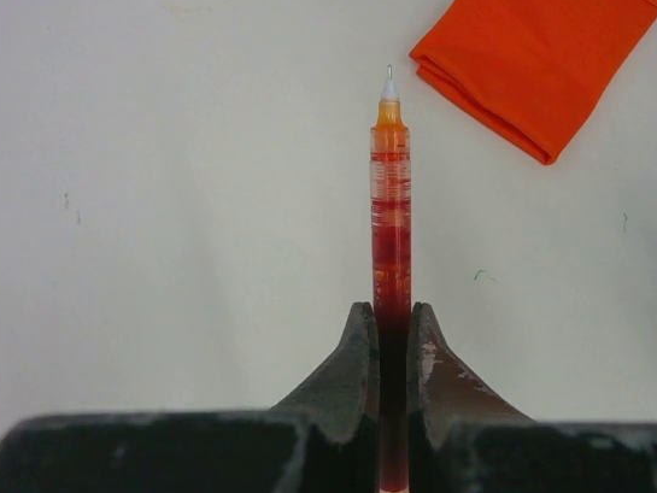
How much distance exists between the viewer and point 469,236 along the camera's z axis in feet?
1.293

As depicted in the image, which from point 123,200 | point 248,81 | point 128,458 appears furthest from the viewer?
point 248,81

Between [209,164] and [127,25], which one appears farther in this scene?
[127,25]

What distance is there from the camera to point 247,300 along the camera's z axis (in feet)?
1.254

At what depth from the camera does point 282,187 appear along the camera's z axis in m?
0.410

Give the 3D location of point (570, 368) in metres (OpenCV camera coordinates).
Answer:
(0.178, 0.090, 0.359)

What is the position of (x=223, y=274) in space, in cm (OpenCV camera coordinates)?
(-7.4, 2.0, 38.9)

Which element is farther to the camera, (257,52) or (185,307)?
(257,52)

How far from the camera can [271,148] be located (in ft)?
1.382

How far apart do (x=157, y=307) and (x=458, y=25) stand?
1.078 feet

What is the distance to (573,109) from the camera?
0.415 meters

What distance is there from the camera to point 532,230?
1.295 ft

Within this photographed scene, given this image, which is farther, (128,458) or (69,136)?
(69,136)

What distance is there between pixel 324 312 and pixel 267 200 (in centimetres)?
9.8

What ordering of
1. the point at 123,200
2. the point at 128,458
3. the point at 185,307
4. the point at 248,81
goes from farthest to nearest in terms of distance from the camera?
the point at 248,81 → the point at 123,200 → the point at 185,307 → the point at 128,458

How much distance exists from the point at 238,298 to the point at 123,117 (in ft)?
0.571

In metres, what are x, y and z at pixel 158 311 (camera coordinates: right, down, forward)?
(-0.116, 0.045, 0.381)

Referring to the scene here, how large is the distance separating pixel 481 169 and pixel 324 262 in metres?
0.149

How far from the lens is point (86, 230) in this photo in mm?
401

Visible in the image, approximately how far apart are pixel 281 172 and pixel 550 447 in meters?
0.392

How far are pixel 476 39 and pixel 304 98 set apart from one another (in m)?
0.155

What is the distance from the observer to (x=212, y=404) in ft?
1.181

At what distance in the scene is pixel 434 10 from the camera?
0.465 meters
